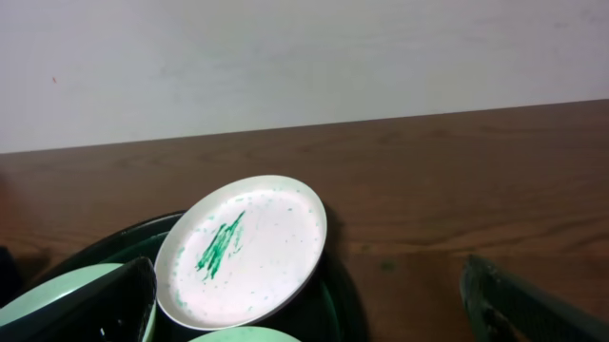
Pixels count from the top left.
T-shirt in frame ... No.
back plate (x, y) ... 243,249
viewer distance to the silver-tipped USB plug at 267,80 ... Can't see any silver-tipped USB plug.
